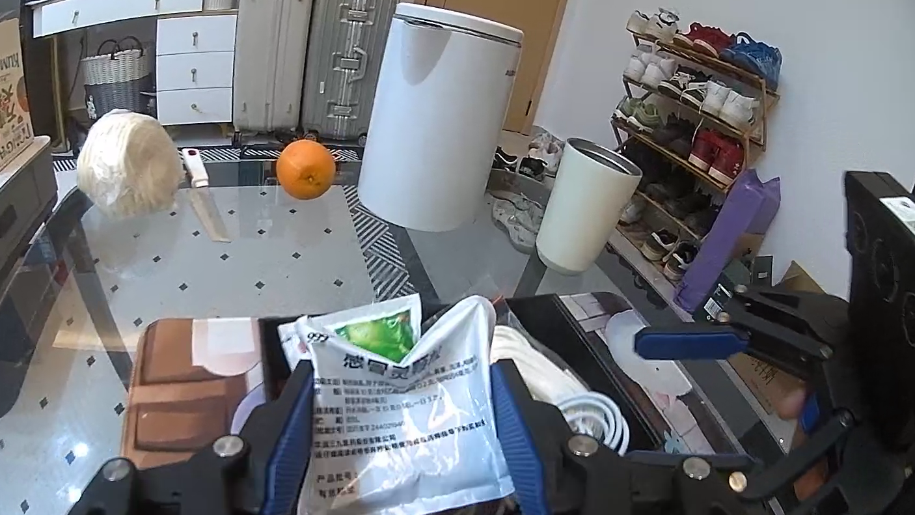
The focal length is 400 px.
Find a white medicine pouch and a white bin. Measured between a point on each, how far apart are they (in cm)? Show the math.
White medicine pouch: pixel (410, 438), depth ~ 11.1 cm
White bin: pixel (443, 112), depth ~ 35.0 cm
Difference across the image ~ 19.4 cm
Depth difference = 35.0 - 11.1 = 23.9 cm
Total distance = sqrt(difference across the image**2 + depth difference**2) = sqrt(19.4**2 + 23.9**2) = 30.8 cm
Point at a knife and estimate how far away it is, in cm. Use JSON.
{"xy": [205, 204], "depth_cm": 37.8}
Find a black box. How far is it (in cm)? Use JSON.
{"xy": [570, 327], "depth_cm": 22.0}
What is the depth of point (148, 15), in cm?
108.5
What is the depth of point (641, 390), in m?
0.280
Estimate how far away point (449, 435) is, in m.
0.112
